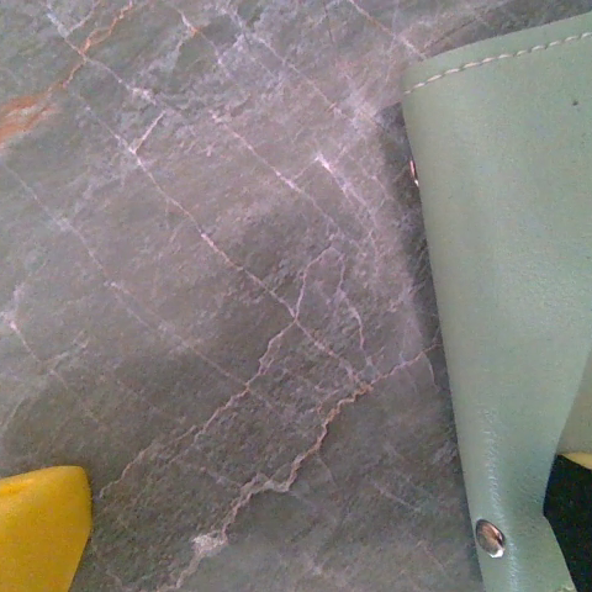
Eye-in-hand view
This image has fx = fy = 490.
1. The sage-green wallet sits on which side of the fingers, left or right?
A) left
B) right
B
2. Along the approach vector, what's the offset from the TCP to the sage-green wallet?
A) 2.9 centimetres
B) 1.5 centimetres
B
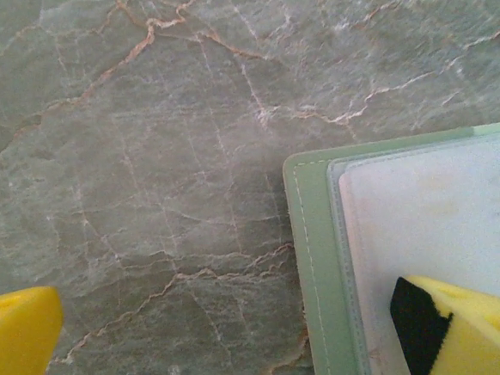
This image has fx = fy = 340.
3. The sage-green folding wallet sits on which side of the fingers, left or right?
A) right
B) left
A
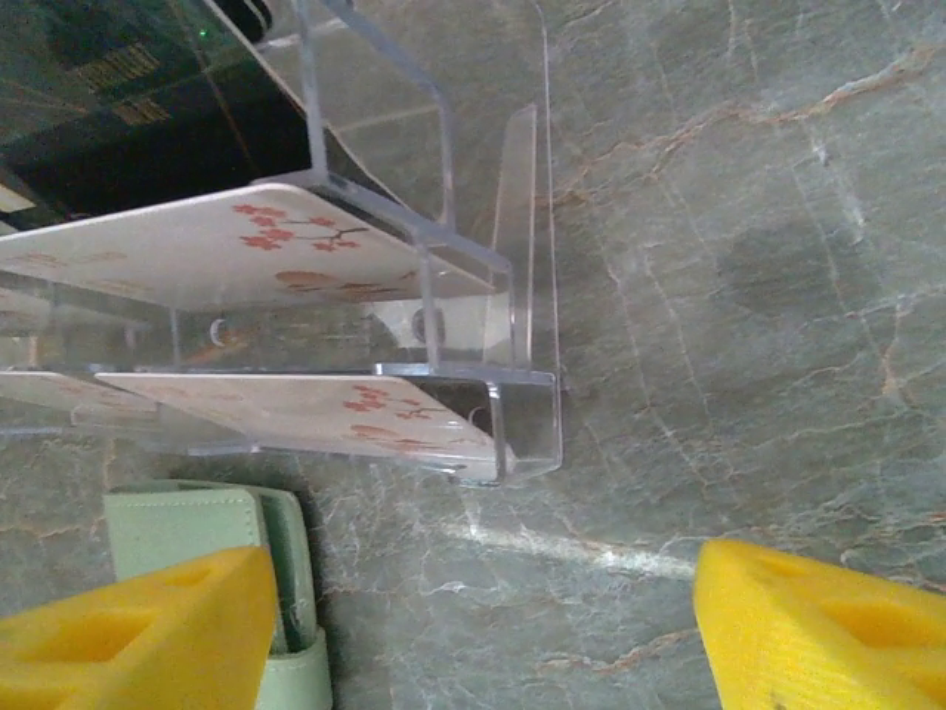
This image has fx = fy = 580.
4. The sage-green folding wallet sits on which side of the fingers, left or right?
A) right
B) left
B
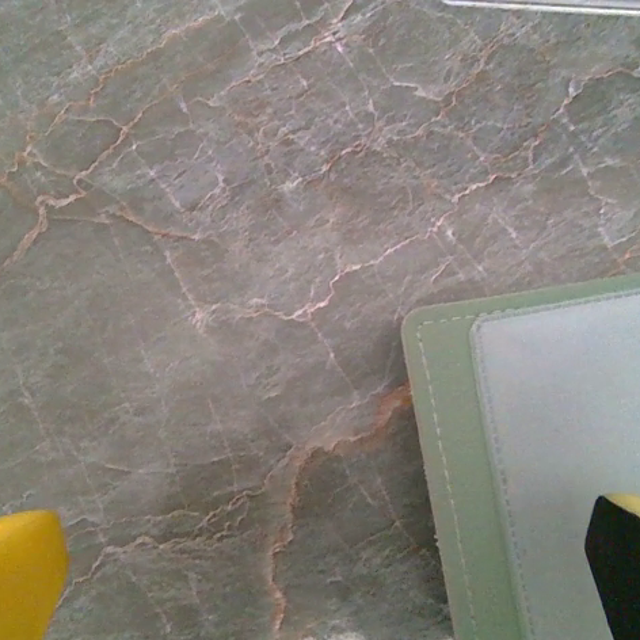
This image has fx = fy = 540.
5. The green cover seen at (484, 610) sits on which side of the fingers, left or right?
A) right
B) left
A
